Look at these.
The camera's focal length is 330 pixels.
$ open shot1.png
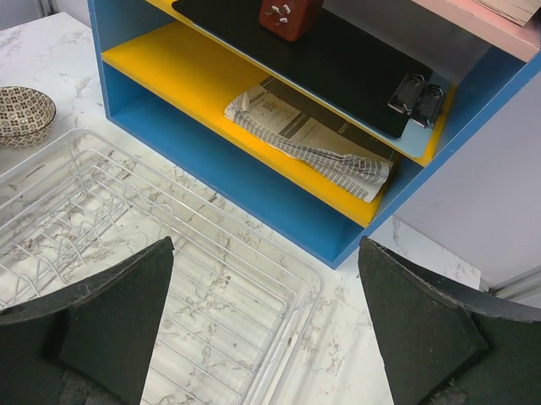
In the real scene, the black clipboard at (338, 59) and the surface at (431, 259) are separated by 43.2 cm, point to point.
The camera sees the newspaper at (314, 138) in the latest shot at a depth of 50.6 cm.
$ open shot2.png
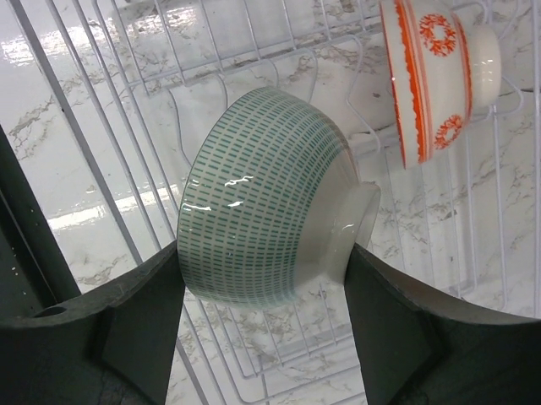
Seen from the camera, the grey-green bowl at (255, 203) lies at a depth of 11.9 cm.
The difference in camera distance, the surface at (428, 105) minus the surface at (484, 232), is -18.4 cm.
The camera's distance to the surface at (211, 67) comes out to 27.5 cm.
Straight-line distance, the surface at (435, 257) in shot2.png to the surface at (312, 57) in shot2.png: 25.1 cm.
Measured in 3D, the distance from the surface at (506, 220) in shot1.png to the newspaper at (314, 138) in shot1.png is 36.6 cm.
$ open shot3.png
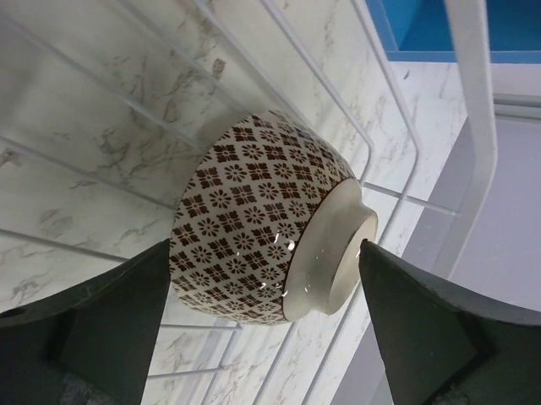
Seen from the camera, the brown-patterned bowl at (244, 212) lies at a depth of 12.1 cm.
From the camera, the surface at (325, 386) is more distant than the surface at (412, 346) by 33.0 cm.
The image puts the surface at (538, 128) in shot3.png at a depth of 49.7 cm.
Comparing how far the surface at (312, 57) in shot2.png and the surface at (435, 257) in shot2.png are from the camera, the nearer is the surface at (312, 57) in shot2.png.
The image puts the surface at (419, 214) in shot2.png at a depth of 34.5 cm.
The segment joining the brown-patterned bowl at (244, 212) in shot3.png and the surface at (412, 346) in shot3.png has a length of 6.9 cm.
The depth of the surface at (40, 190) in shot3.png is 13.2 cm.
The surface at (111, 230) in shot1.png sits 50.4 cm from the camera.
